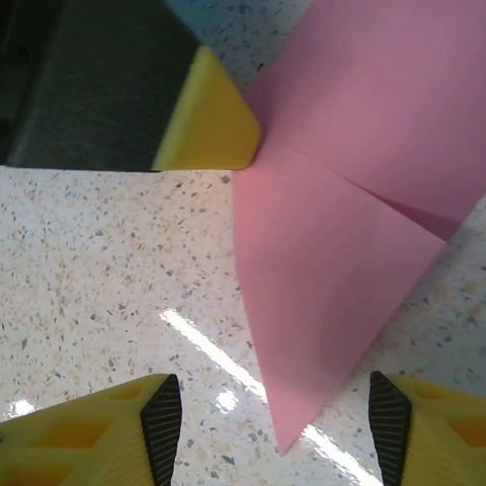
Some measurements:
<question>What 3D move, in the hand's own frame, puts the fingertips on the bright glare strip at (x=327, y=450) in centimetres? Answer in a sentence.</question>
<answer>You'd move 1.9 centimeters to the right, 5.3 centimeters down and 2.5 centimeters forward.</answer>
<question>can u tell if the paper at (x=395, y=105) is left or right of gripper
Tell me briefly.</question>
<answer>Going by the photo, right.</answer>
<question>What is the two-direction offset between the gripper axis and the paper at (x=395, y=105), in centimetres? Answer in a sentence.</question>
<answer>It's 4.3 centimeters to the right and 5.5 centimeters up in the gripper's frame.</answer>
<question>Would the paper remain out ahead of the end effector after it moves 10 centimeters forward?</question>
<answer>No.</answer>
